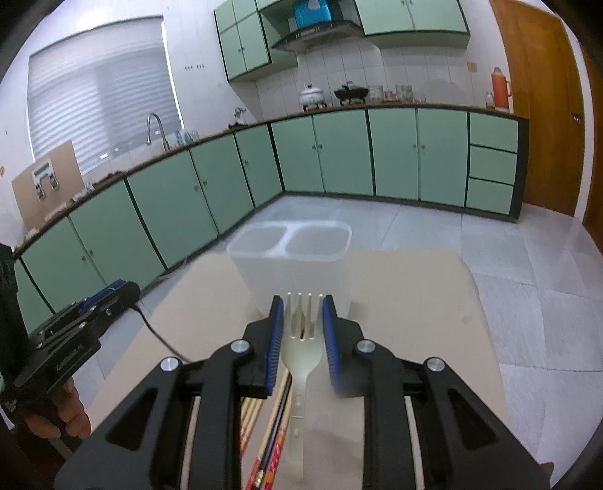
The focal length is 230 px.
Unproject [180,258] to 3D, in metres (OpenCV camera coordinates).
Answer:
(-0.862, 0.082, 1.466)

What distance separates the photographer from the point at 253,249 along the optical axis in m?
0.315

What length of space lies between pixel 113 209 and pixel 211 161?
781 millimetres

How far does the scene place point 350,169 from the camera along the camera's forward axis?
175.8cm

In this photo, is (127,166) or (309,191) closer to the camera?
(127,166)

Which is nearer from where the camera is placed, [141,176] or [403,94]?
[141,176]

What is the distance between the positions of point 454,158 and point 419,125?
0.326 m

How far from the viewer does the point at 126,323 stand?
1067 millimetres

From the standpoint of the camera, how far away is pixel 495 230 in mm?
1152

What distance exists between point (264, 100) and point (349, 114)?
1401mm

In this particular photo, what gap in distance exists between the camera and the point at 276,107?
2.320 metres

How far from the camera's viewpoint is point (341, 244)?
0.277 meters

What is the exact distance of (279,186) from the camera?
86.91 inches

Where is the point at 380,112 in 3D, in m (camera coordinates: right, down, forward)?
(0.543, -0.932, 1.350)

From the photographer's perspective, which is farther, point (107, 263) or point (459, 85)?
point (459, 85)

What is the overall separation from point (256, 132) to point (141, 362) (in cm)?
195.7

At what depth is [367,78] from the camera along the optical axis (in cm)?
164.0
